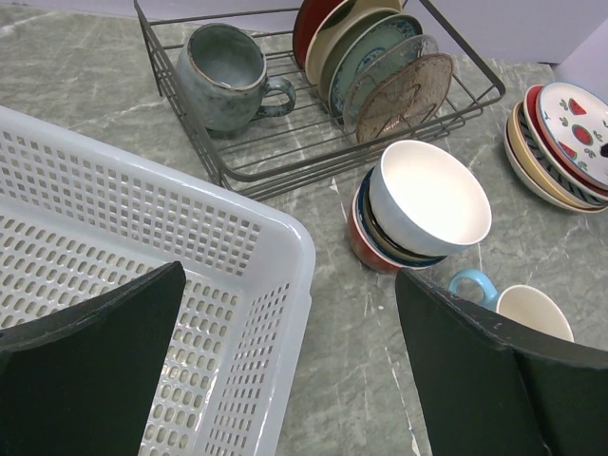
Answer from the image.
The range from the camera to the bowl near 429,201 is 36.9cm.
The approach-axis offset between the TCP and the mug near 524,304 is 9.8cm.
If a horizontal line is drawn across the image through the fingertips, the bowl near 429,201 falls above it.
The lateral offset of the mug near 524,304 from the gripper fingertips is 22.5cm right.
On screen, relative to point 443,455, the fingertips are higher.
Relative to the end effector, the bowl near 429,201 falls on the right.
